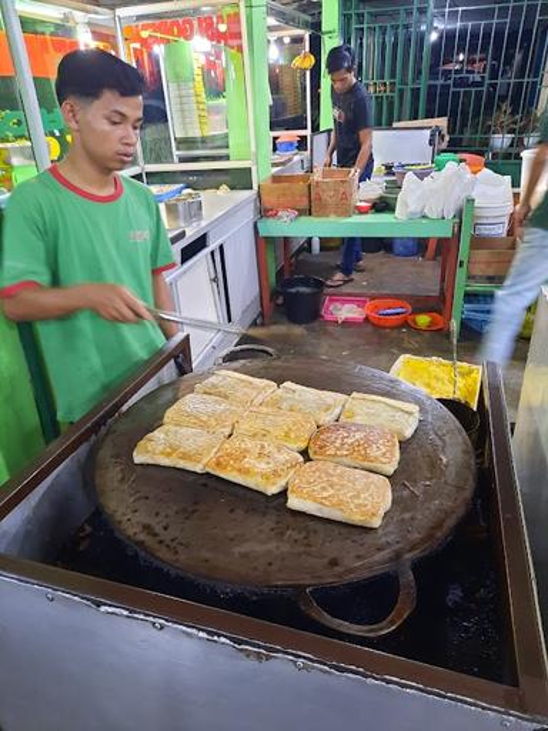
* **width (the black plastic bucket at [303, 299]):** 0.24 meters
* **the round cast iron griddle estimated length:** 0.76 meters
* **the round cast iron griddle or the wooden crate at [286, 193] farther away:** the wooden crate
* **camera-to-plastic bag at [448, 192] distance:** 2.95 meters
